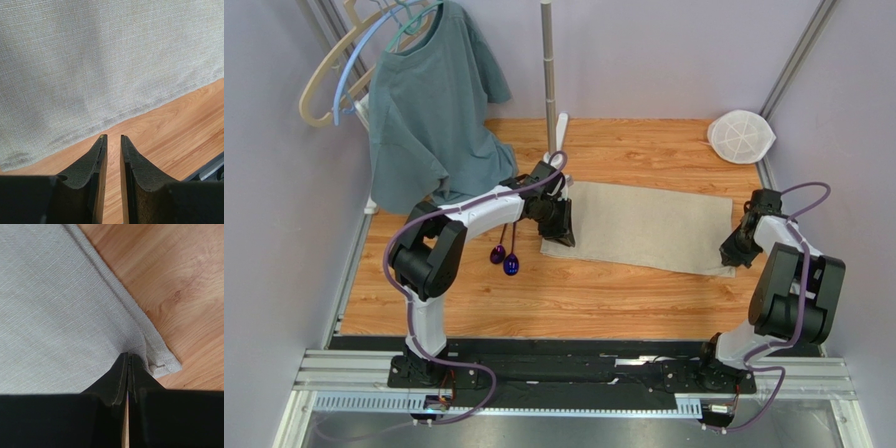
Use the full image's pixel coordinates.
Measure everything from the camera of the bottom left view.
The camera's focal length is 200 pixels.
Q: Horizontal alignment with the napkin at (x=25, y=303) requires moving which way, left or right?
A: Easy: left.
